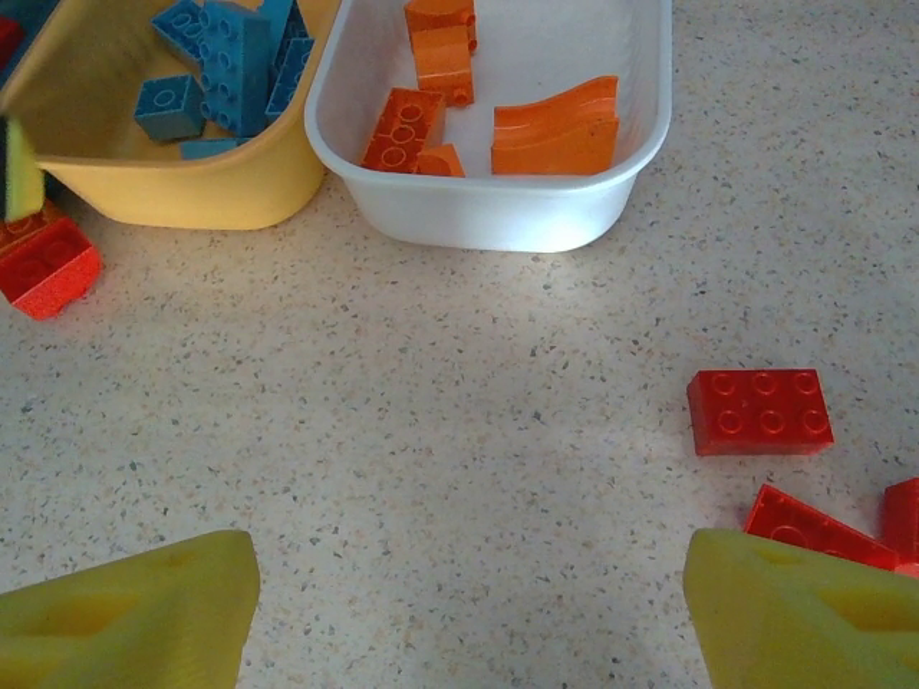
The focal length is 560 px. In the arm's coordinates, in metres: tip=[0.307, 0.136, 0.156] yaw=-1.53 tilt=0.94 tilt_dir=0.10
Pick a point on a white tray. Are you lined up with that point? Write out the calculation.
White tray: pixel (488, 216)
Going straight down, the gripper lands at: (502, 606)
Offset right in the image ~ 0.001 m
Offset up in the image ~ 0.156 m
Image right, in the arm's axes = (cos(yaw), sin(yaw)) = (cos(-1.53), sin(-1.53)) = (0.041, -0.999)
Image up, in the arm's axes = (-sin(yaw), cos(yaw)) = (0.999, 0.041)
Move = offset right * image right + offset up * image up = 0.001 * (0.041, -0.999) + 0.156 * (0.999, 0.041) = (0.156, 0.005) m
Target = tip + move = (0.307, 0.136) + (0.156, 0.005) = (0.463, 0.141) m
Length of the move = sqrt(0.156**2 + 0.005**2) = 0.156 m
Lined up (within 0.02 m)? 0.156 >= 0.02, so no
